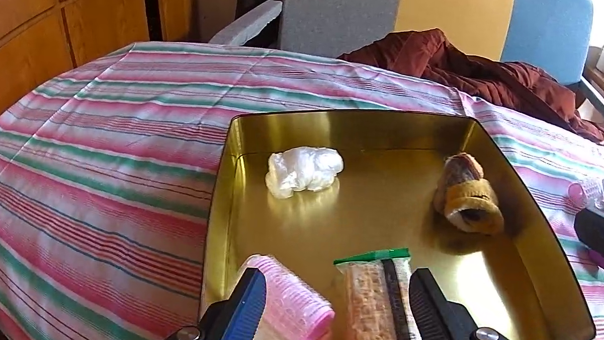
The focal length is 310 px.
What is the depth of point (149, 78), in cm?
44.4
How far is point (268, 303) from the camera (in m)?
0.183
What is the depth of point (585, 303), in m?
0.172
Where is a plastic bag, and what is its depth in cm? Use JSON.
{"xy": [306, 167], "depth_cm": 27.6}
